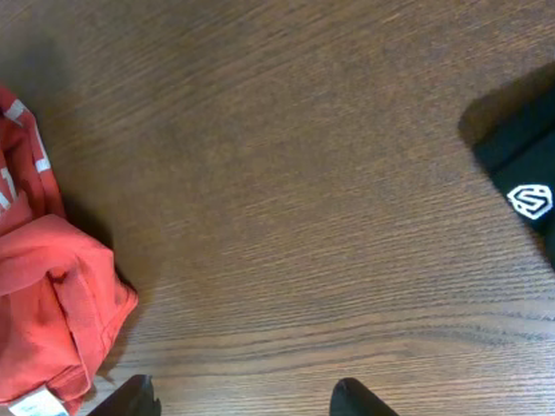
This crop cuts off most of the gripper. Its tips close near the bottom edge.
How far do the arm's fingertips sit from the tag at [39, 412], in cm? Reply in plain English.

Distance from the claw tips to the tag at [39, 412] is estimated at 28.1 cm.

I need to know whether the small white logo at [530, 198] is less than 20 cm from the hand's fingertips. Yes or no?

yes

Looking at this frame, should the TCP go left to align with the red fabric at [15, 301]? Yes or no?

yes

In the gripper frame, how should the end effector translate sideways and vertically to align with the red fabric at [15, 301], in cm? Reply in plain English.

To center the red fabric at [15, 301] on the tool axis, the gripper moves 14.7 cm to the left and 8.1 cm down.

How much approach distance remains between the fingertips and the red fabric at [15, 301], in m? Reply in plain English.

Ignoring sideways offset, the red fabric at [15, 301] is ahead of the fingertips along the approach axis by 0.164 m.

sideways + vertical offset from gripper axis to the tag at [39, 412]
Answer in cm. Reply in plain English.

The sideways and vertical offset from the gripper's axis to the tag at [39, 412] is 14.9 cm to the left and 17.5 cm down.

